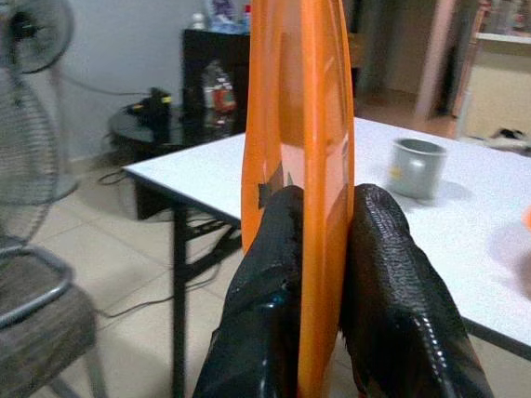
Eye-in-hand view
Q1. gripper aperture needed for the grey cup? (Use missing if it's out of view.)
A1. 7.9 cm

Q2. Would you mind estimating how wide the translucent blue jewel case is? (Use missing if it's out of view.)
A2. missing

